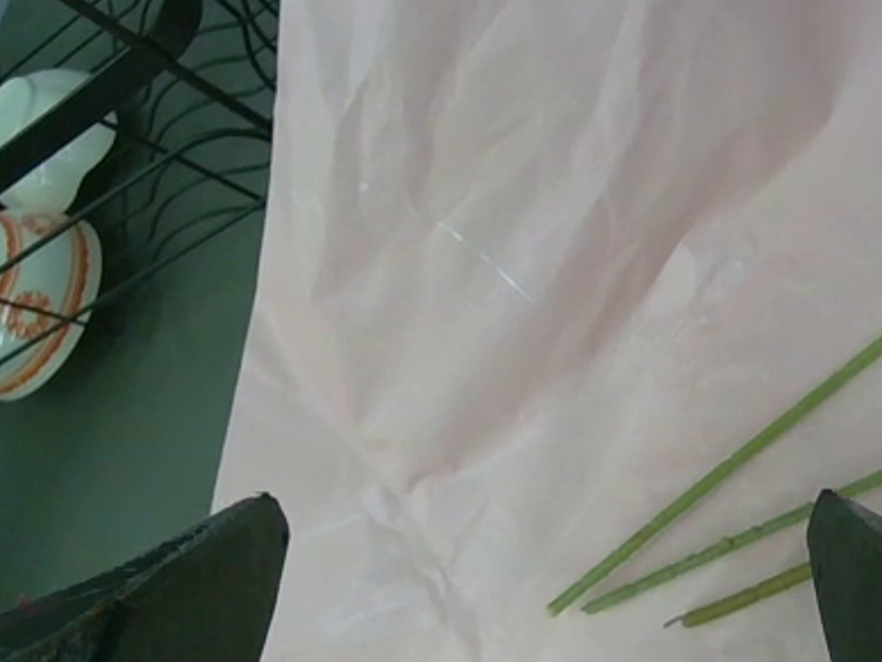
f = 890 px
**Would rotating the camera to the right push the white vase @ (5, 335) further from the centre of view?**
yes

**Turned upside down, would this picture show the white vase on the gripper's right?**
yes

